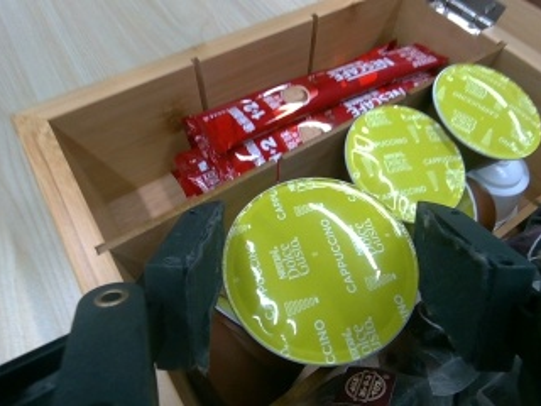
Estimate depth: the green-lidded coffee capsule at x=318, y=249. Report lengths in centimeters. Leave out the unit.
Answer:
8.5
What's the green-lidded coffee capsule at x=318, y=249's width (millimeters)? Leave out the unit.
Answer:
44
